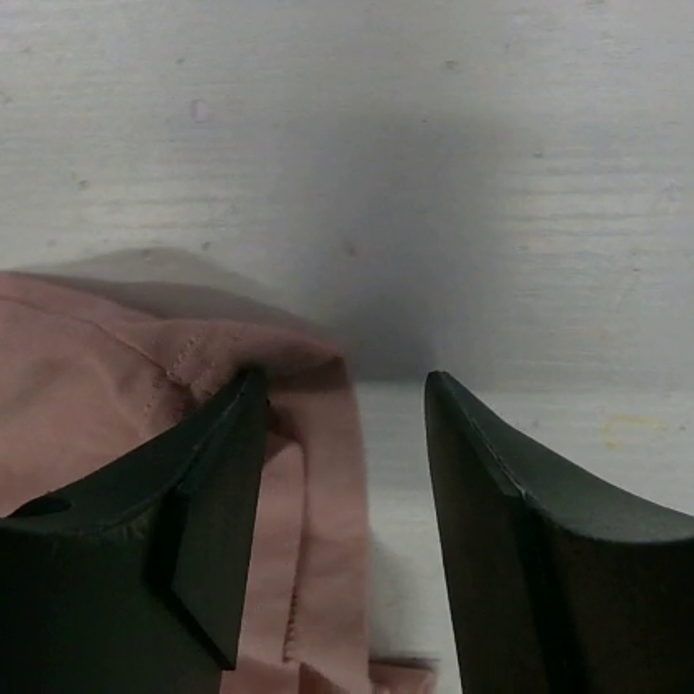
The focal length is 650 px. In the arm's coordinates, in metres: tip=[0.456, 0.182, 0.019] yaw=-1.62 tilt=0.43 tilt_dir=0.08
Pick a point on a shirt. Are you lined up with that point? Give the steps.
Shirt: at (58, 395)
Where the gripper would land: (345, 375)
Gap right in the image ≈ -0.073 m
Gap up in the image ≈ -0.010 m
Image right, in the arm's axes = (cos(yaw), sin(yaw)) = (cos(-1.62), sin(-1.62)) = (-0.049, -0.999)
Image up, in the arm's axes = (-sin(yaw), cos(yaw)) = (0.999, -0.049)
Move = gap right × image right + gap up × image up = -0.073 × (-0.049, -0.999) + (-0.010) × (0.999, -0.049) = (-0.006, 0.073) m
Target = tip + move = (0.456, 0.182) + (-0.006, 0.073) = (0.450, 0.255) m
Length of the move = √((-0.006)² + 0.073²) = 0.073 m
Lined up (within 0.02 m)? 0.073 ≥ 0.02, so no
